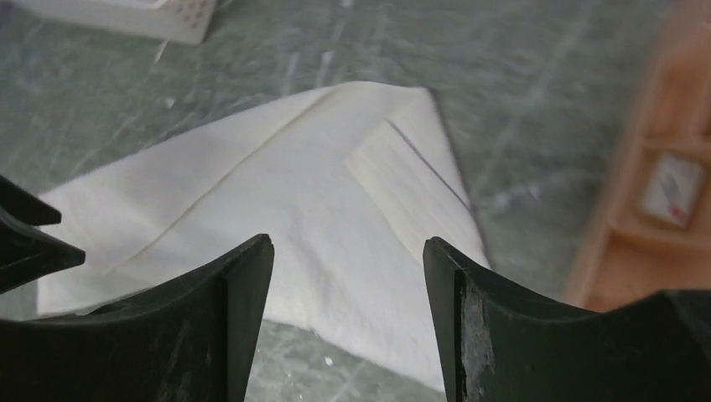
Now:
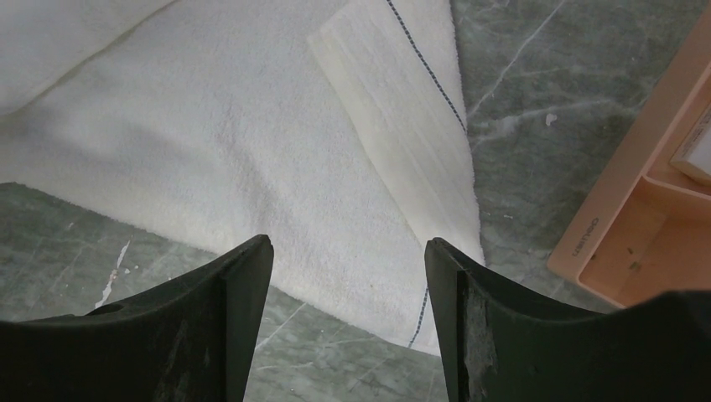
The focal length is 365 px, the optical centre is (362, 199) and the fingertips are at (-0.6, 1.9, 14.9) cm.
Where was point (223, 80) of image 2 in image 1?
[289, 197]
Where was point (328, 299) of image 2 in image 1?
[381, 354]
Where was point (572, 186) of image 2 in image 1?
[565, 242]
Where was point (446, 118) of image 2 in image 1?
[451, 202]
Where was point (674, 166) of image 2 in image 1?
[637, 213]
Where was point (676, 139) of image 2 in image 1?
[633, 194]
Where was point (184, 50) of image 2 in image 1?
[263, 181]
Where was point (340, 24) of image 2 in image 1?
[366, 149]
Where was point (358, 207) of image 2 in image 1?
[395, 277]
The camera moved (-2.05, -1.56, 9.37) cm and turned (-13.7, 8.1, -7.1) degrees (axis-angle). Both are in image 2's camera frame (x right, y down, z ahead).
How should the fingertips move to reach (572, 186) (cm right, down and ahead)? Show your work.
In image 1: (565, 242)
Lens distortion: small
Without the rotation = (565, 242) rotated by (13.7, -8.1, 7.1) degrees = (500, 175)
Parallax in x = 500 - 572 = -72 px
Pixels from centre = 500 - 362 = 138 px
Depth = (focal length * move right - pixels from centre * move ahead) / parallax = (365 * (-2.05) - 138 * 9.37) / (-72) = (-748.25 - 1293.06) / (-72) = -2041.31 / (-72) = 28.4 cm
Right of the camera ~ 16.6 cm
Down from the camera ~ -1.0 cm
From the fingertips = (right, down, depth) - fingertips = (16.6, -1.0, 28.4) - (-0.6, 1.9, 14.9) = (17.2, -2.9, 13.5) cm
Between the fingers? no
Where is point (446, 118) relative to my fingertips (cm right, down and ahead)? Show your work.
In image 1: (451, 202)
Lens distortion: small
Without the rotation = (451, 202) rotated by (13.7, -8.1, 7.1) degrees = (404, 122)
Parallax in x = 404 - 446 = -42 px
Pixels from centre = 404 - 362 = 42 px
Depth = (focal length * move right - pixels from centre * move ahead) / parallax = (365 * (-2.05) - 42 * 9.37) / (-42) = (-748.25 - 393.54) / (-42) = -1141.79 / (-42) = 27.2 cm
Right of the camera = (x - centre x) * depth / focal length = (446 - 362) * 27.2 / 365 = 6.3 cm
Down from the camera = (y - centre y) * depth / focal length = (118 - 199) * 27.2 / 365 = -6.0 cm
From the fingertips = (right, down, depth) - fingertips = (6.3, -6.0, 27.2) - (-0.6, 1.9, 14.9) = (6.9, -7.9, 12.3) cm
Between the fingers? no
